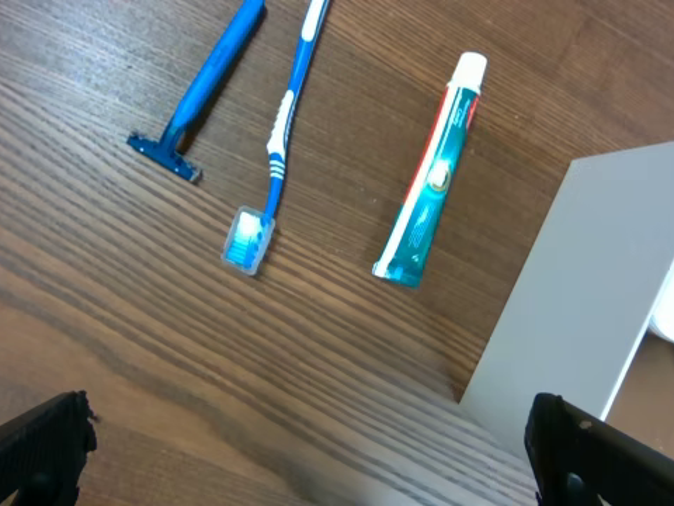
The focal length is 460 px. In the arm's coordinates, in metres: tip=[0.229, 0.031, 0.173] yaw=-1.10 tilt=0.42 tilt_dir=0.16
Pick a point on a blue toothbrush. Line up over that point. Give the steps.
Blue toothbrush: at (252, 226)
Spot straight below the gripper: (267, 291)
Error right in the image: about -0.010 m
Error up in the image: about 0.040 m
Image right, in the arm's axes = (cos(yaw), sin(yaw)) = (cos(-1.10), sin(-1.10)) = (0.454, -0.891)
Image up, in the arm's axes = (-sin(yaw), cos(yaw)) = (0.891, 0.454)
Move = error right * image right + error up * image up = -0.010 * (0.454, -0.891) + 0.040 * (0.891, 0.454) = (0.031, 0.027) m
Target = tip + move = (0.229, 0.031) + (0.031, 0.027) = (0.260, 0.058) m
Length of the move = sqrt(0.031^2 + 0.027^2) = 0.041 m
Already lined up (within 0.02 m)? 0.041 >= 0.02, so no
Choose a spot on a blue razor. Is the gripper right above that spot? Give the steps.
Blue razor: at (159, 149)
Spot straight below the gripper: (267, 291)
Error right in the image: about -0.062 m
Error up in the image: about 0.083 m
Image right, in the arm's axes = (cos(yaw), sin(yaw)) = (cos(-1.10), sin(-1.10)) = (0.454, -0.891)
Image up, in the arm's axes = (-sin(yaw), cos(yaw)) = (0.891, 0.454)
Move = error right * image right + error up * image up = -0.062 * (0.454, -0.891) + 0.083 * (0.891, 0.454) = (0.046, 0.093) m
Target = tip + move = (0.229, 0.031) + (0.046, 0.093) = (0.275, 0.124) m
Length of the move = sqrt(0.046^2 + 0.093^2) = 0.104 m
Lined up (within 0.02 m)? 0.104 >= 0.02, so no
